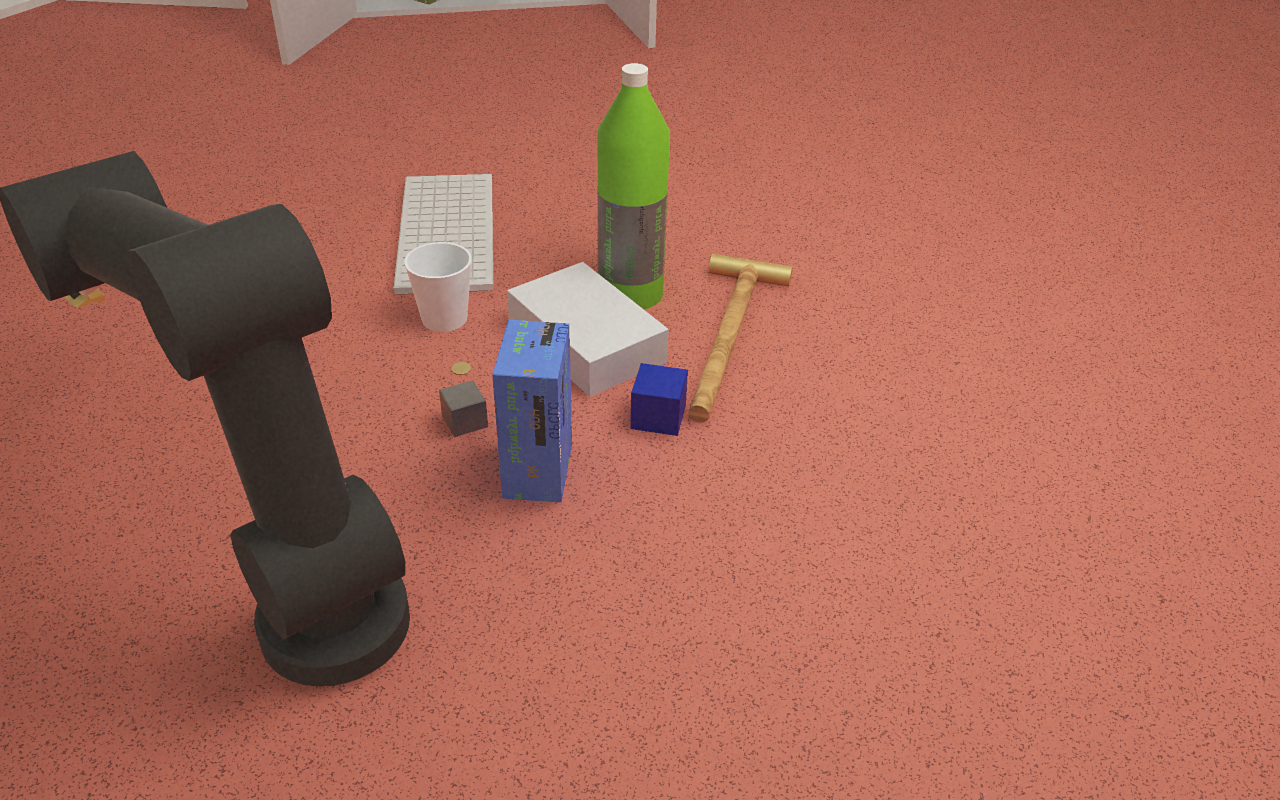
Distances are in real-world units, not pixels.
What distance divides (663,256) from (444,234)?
13.08 inches

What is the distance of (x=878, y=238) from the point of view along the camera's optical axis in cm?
160.1

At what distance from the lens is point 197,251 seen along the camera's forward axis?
0.802 m

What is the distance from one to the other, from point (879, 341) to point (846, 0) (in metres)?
1.216

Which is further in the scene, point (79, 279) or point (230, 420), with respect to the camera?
point (79, 279)

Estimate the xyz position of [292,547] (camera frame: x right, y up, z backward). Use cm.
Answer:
(-28.9, -12.3, -92.1)

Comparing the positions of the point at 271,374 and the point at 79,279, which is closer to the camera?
the point at 271,374

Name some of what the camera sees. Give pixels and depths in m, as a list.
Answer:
- keyboard [449,221]: 1.579 m

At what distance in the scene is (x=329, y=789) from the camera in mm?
913

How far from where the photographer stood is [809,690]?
0.998 m

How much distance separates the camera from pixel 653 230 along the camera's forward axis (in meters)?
1.380

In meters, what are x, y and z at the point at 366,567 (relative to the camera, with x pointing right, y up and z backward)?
(-0.234, -0.144, -0.950)

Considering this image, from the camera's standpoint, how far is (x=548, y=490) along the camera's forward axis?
45.78 inches

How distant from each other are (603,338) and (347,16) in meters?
1.220

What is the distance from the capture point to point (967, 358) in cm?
138.5

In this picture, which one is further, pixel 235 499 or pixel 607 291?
pixel 607 291

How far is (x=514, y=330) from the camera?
1124 mm

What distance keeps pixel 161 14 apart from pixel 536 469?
1.585 metres
